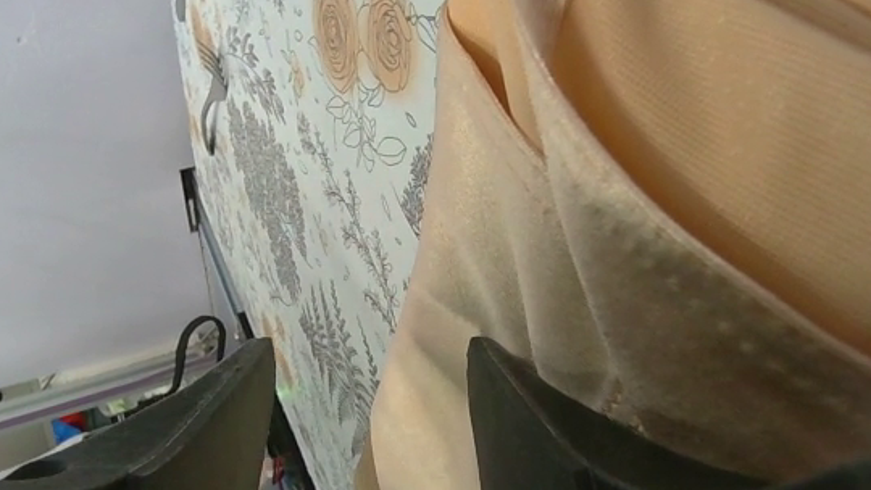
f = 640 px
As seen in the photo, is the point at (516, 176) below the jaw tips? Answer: No.
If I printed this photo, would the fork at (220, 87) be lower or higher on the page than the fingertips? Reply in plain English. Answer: The fork at (220, 87) is higher in the photo.
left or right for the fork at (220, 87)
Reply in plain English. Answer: The answer is left.
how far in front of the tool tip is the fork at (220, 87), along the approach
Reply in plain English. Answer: Close to 26.2 cm.
